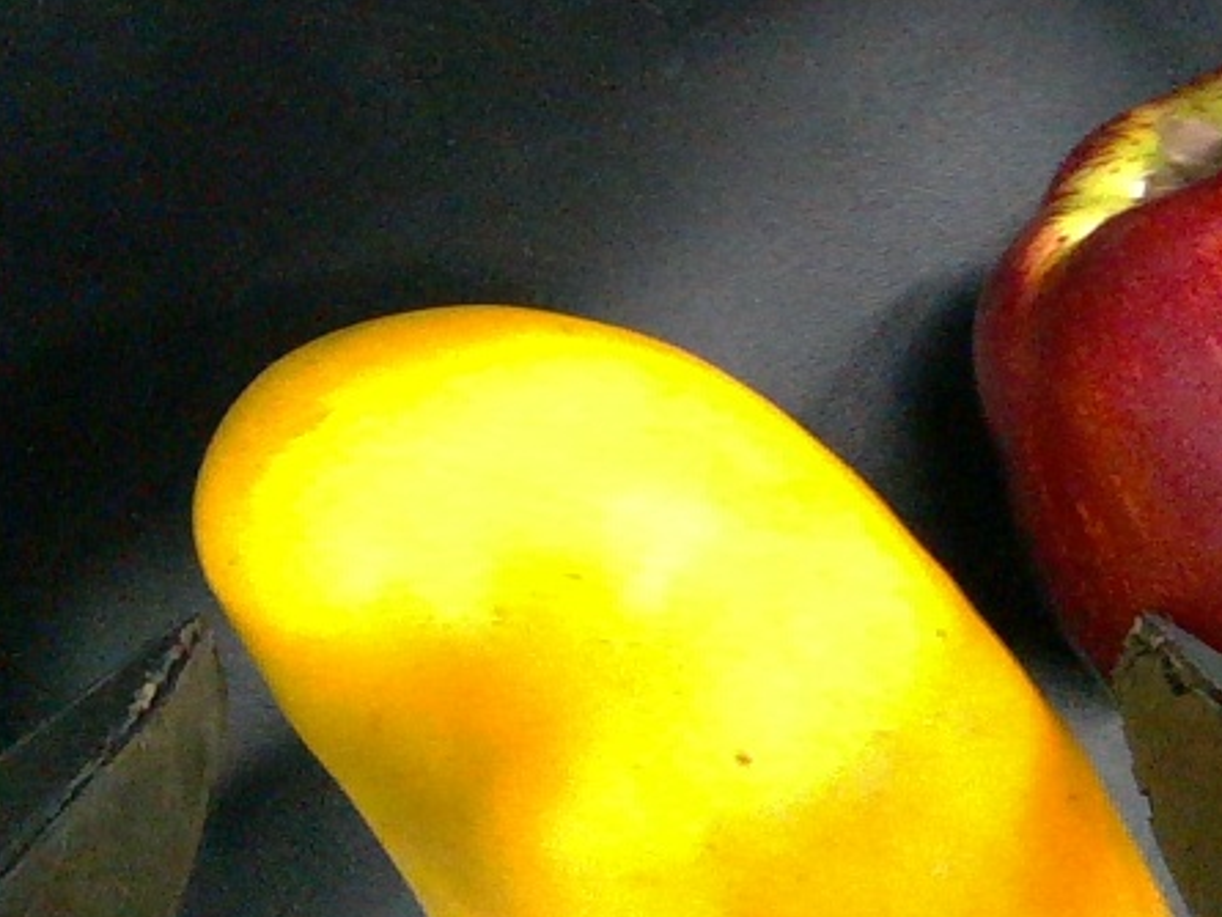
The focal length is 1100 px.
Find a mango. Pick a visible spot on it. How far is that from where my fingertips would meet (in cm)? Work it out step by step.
Where the fingertips would meet: at (644, 640), depth ≈ 10.0 cm
Mango: at (641, 742), depth ≈ 9.1 cm
Ahead = object depth - fingertip depth = 9.1 - 10.0 = -0.9 cm
Right of the fingertips ≈ -0.1 cm
Down from the fingertips ≈ 0.7 cm
Straight-line distance = sqrt(ahead^2 + right^2 + down^2) = sqrt((-0.9)^2 + (-0.1)^2 + 0.7^2) = 1.1 cm
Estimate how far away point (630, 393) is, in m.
0.105
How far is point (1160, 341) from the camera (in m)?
0.108
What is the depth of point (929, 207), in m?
0.163
